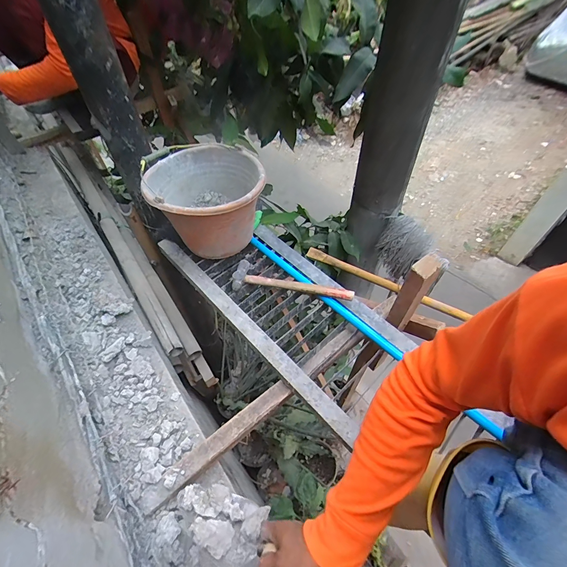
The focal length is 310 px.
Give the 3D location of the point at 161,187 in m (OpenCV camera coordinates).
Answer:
(-0.314, -0.247, 0.790)

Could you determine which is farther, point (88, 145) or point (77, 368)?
point (88, 145)

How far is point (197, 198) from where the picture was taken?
2.806 feet

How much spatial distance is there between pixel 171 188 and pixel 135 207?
0.304 meters

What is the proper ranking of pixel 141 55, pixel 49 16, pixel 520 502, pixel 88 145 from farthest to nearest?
pixel 88 145, pixel 141 55, pixel 49 16, pixel 520 502

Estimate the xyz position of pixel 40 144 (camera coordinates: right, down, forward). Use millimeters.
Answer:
(-1045, -599, 1319)

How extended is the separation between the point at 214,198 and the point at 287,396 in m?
0.557

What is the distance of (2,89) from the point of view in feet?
3.458

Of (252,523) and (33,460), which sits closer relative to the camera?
(33,460)

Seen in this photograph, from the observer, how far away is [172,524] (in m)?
0.555

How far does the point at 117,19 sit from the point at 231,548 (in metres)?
1.738

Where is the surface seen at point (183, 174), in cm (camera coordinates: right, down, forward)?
(-26.6, -28.8, 81.3)

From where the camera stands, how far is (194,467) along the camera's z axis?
1.914 ft

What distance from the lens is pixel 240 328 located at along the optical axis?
27.96 inches

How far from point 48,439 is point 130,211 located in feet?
2.509

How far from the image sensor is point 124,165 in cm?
89.1

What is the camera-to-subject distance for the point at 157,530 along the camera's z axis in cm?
54.2

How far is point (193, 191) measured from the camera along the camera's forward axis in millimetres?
845

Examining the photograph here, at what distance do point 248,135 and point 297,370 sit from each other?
6.847 feet

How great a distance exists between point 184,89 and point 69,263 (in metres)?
1.498

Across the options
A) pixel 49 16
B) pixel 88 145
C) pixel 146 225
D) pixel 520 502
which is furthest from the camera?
pixel 88 145

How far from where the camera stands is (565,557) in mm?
154

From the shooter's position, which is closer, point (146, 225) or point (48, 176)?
point (146, 225)
